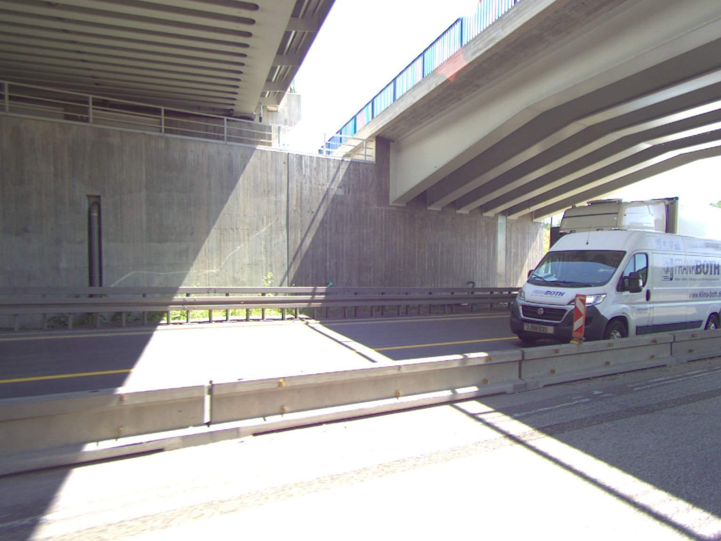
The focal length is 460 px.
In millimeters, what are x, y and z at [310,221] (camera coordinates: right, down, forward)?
(-2061, -1935, 18880)

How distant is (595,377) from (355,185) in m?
14.6

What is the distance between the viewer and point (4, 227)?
1335 cm

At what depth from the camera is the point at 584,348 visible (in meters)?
6.93

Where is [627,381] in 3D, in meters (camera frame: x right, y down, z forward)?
(3.74, 1.50, 6.61)

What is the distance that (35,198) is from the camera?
13732mm

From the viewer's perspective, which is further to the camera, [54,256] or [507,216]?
[507,216]

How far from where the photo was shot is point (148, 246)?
15.6 m

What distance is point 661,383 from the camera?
21.1 feet

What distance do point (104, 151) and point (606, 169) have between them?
19.1m

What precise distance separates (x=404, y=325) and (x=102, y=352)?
691cm

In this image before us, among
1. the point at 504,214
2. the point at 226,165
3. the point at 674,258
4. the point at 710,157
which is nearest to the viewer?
the point at 674,258

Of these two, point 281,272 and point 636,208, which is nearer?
point 636,208

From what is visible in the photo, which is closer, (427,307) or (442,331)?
(442,331)

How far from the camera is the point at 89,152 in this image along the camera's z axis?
14.5 meters

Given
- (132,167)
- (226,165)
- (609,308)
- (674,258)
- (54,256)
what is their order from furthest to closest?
(226,165) > (132,167) > (54,256) > (674,258) > (609,308)

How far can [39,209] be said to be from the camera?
13.9m

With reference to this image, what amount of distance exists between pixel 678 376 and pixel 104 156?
52.2ft

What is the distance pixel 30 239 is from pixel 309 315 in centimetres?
880

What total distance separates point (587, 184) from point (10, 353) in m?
23.5

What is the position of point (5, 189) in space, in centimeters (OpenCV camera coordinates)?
(-1045, -227, 1333)

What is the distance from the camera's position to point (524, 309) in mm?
9774

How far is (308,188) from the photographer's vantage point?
18832mm
